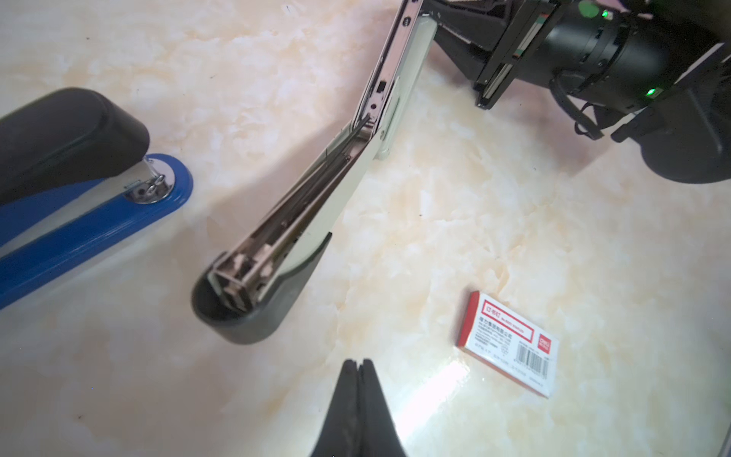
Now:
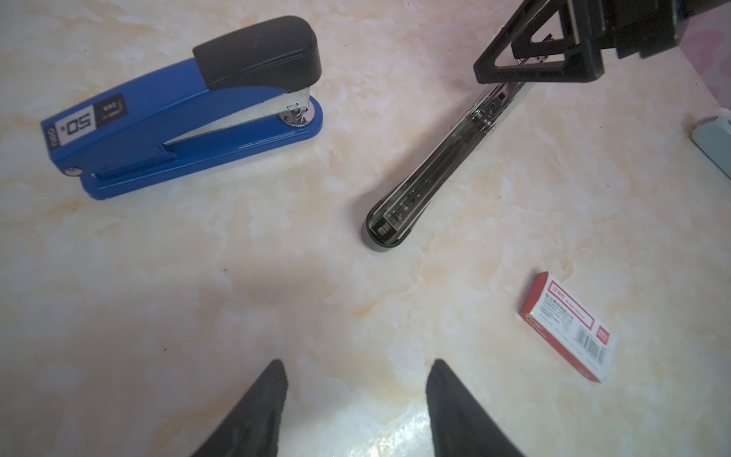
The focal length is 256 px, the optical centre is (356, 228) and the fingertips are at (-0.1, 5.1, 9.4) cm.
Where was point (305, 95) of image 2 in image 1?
[143, 168]
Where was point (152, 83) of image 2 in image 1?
out of view
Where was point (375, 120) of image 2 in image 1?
[261, 163]
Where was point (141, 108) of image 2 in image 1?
out of view
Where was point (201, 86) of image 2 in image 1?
out of view
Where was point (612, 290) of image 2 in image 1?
[551, 284]
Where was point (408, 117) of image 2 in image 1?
[302, 148]
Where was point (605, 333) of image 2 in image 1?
[546, 340]
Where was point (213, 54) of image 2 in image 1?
out of view
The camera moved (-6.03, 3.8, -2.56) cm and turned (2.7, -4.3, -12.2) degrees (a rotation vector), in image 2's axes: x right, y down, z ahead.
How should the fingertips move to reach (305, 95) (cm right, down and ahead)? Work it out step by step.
Match in image 1: (143, 168)
Lens distortion: small
Without the rotation = (143, 168) rotated by (-2.7, 4.3, 12.2) degrees = (191, 145)
Parallax in x = 191 − 305 = -114 px
Pixels from centre = 191 − 356 = -165 px
Depth = (focal length × move right − pixels from centre × move ahead) ÷ parallax = (256 × (-6.03) − (-165) × (-2.56)) ÷ (-114) = (-1543.68 − 422.4) ÷ (-114) = -1966.08 ÷ (-114) = 17.2 cm
Right of the camera ≈ -3.4 cm
Down from the camera ≈ -8.3 cm
From the fingertips = (right, down, depth) − fingertips = (-3.4, -8.3, 17.2) − (-0.1, 5.1, 9.4) = (-3.3, -13.4, 7.8) cm
Between the fingers? no
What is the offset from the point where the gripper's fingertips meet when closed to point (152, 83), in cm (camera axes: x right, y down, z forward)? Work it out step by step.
Match in image 1: out of view, so can't triangulate
Depth ≈ 13.0 cm
Right of the camera ≈ -10.4 cm
Down from the camera ≈ -6.9 cm
From the fingertips = (right, down, depth) − fingertips = (-10.4, -6.9, 13.0) − (-0.1, 5.1, 9.4) = (-10.3, -12.0, 3.6) cm
Between the fingers? no
